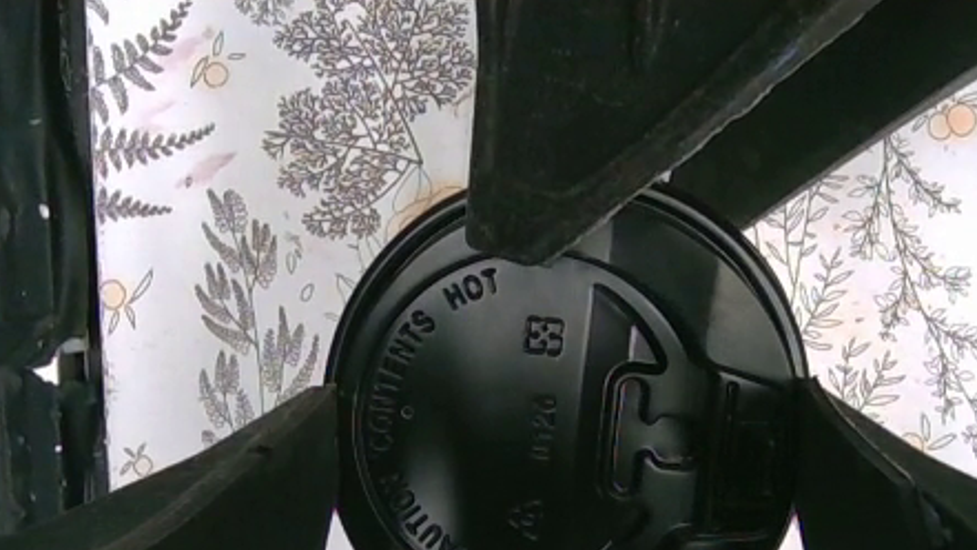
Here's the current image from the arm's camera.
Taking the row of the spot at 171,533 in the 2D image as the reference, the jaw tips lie above it.
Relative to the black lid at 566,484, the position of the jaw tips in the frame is higher.
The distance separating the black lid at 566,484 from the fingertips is 13 millimeters.
